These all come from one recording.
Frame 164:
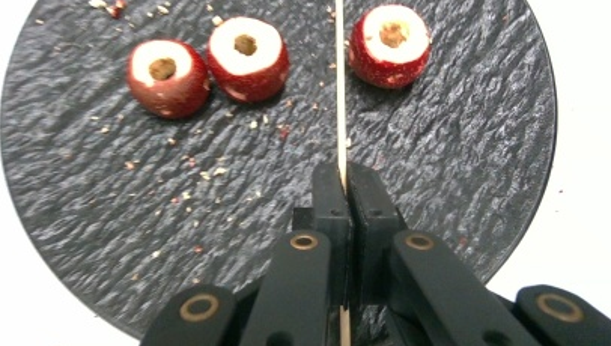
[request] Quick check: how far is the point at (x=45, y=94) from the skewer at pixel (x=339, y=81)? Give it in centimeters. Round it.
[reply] 11
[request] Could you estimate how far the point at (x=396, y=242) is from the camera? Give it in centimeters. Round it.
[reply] 7
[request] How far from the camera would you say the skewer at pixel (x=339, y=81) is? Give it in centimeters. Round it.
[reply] 14
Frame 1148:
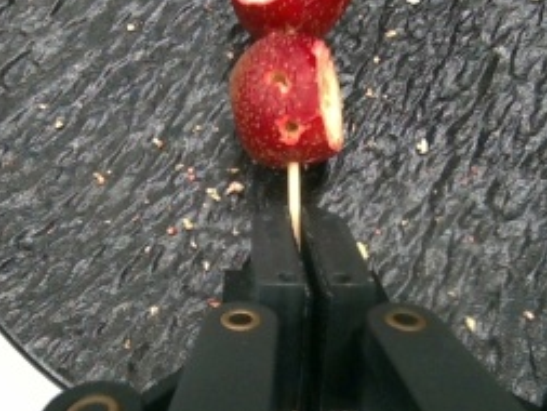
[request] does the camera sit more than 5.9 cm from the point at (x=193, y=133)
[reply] Yes.
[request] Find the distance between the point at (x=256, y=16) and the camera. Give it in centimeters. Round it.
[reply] 10
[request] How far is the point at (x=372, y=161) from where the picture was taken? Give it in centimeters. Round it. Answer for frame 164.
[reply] 13
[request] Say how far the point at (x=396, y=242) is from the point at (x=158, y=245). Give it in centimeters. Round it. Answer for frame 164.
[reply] 8
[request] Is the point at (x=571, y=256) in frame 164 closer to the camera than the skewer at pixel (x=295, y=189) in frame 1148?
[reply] No.
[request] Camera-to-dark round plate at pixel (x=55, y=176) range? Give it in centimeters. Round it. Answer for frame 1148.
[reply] 11
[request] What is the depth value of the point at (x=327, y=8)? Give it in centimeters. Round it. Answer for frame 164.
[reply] 15
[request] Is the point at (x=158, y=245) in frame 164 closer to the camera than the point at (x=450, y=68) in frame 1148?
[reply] Yes.
